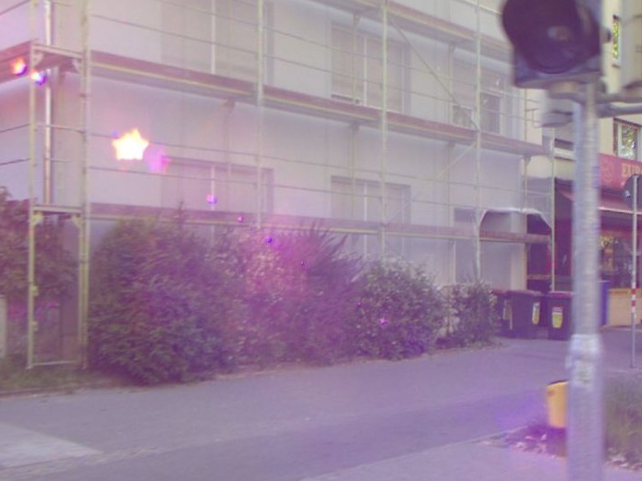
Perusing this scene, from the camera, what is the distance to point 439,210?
19.4 meters

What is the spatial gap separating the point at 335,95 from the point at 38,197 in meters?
7.25

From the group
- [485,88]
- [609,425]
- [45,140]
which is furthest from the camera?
[485,88]

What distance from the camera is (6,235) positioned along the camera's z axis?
11858mm

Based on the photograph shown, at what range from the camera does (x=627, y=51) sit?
405cm

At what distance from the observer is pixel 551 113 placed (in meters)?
4.57

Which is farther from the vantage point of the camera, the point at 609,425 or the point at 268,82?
the point at 268,82

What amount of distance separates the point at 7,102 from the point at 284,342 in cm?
555

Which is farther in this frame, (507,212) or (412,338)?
(507,212)

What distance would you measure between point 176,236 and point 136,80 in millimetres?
2799

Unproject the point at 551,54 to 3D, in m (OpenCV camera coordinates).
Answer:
(0.95, -0.74, 3.82)

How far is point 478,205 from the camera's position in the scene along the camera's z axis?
1889 centimetres

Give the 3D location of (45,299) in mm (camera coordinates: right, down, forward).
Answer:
(-3721, 780, 12413)

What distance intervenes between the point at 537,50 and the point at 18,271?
372 inches

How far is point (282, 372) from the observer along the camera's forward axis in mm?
13179

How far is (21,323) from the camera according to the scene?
12.2 metres

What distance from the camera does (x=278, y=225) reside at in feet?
51.9

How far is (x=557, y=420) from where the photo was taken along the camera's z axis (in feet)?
28.3

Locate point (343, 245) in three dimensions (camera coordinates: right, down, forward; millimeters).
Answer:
(351, 79, 14608)

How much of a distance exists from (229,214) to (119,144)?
1.93 metres

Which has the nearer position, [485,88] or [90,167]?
[90,167]

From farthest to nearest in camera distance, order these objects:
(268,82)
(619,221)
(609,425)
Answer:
1. (619,221)
2. (268,82)
3. (609,425)

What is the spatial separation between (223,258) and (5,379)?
3437 millimetres
